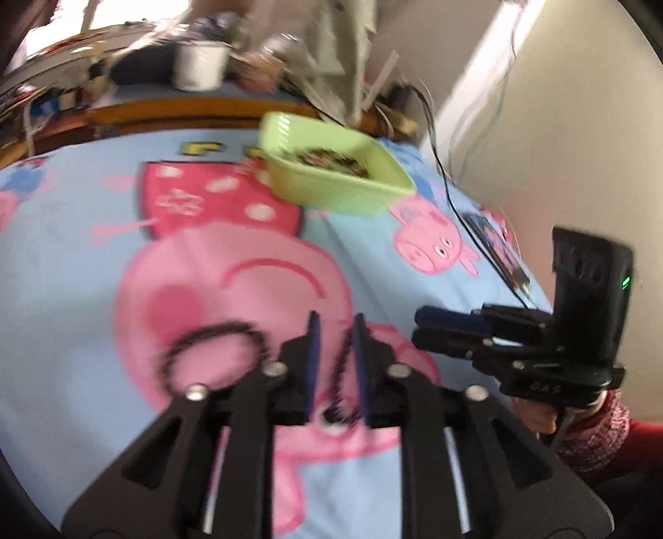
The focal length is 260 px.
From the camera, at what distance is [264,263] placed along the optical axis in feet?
0.636

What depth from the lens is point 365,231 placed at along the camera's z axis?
0.269 m

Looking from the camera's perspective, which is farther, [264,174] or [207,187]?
[264,174]

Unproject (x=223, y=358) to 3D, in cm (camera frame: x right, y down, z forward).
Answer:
(-6.8, 5.9, 13.6)

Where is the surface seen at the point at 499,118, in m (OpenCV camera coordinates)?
(0.421, -0.370, 0.480)

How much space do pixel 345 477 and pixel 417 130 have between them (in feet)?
2.129

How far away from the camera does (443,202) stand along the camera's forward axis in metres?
0.416

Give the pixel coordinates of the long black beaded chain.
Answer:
(216, 329)

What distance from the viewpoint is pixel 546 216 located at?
43.3 centimetres

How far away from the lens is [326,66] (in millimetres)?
363

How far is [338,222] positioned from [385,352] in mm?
193

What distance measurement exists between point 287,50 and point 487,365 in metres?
0.554

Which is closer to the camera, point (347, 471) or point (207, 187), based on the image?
point (347, 471)

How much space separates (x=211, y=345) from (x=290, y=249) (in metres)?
0.105

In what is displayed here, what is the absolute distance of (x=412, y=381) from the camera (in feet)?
0.211

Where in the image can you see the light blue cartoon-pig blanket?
(83,248)

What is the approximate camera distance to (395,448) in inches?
5.25

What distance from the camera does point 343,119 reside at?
1.440 feet

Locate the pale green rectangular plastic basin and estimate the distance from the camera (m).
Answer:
[331, 191], 0.244 m
